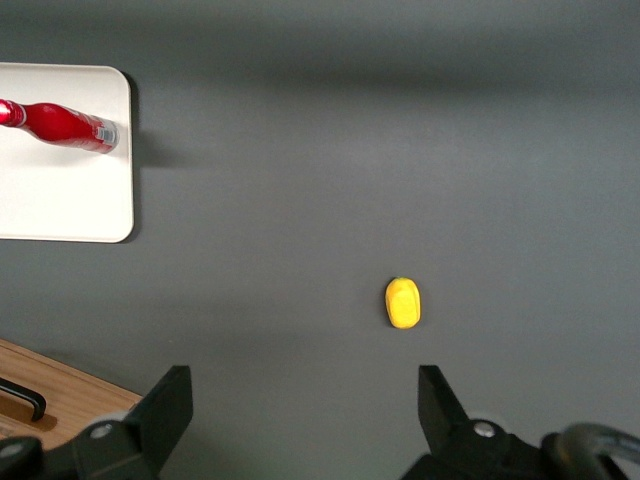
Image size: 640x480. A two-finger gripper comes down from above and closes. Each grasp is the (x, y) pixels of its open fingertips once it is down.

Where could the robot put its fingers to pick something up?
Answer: [[378, 304], [422, 296]]

